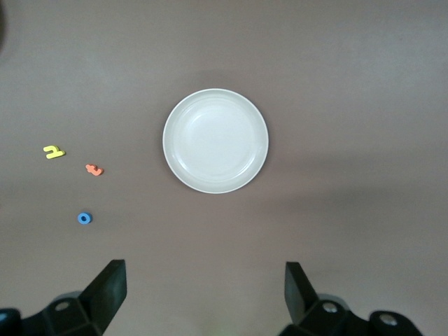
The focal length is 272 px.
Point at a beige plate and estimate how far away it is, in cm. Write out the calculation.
Pixel: (215, 141)
Edge pixels: (178, 104), (253, 178)
Apparent size = √((253 - 178)² + (178 - 104)²) = 105 px
Real size ≈ 19.9 cm
Distance from the camera = focal length × real size / apparent size = 272 × 19.9 / 105 = 51.6 cm
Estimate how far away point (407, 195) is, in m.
0.56
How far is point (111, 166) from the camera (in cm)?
54.3
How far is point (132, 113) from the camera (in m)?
0.52
